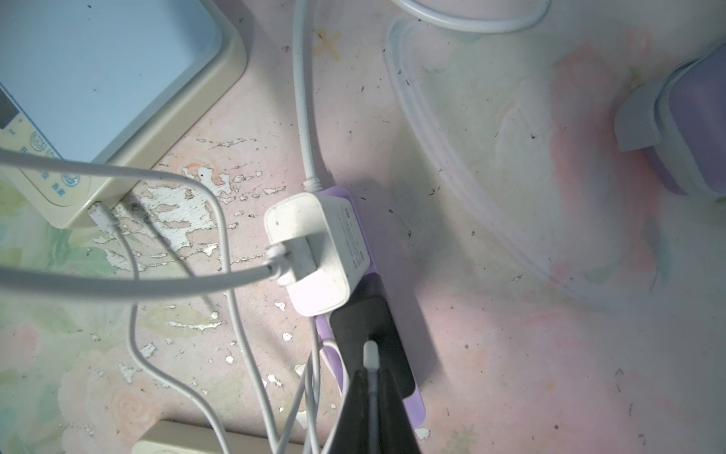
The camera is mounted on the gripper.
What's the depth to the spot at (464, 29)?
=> 18.6 centimetres
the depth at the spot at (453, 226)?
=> 19.3 centimetres
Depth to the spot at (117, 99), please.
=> 15.4 centimetres
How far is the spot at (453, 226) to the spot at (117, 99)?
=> 23.1 centimetres
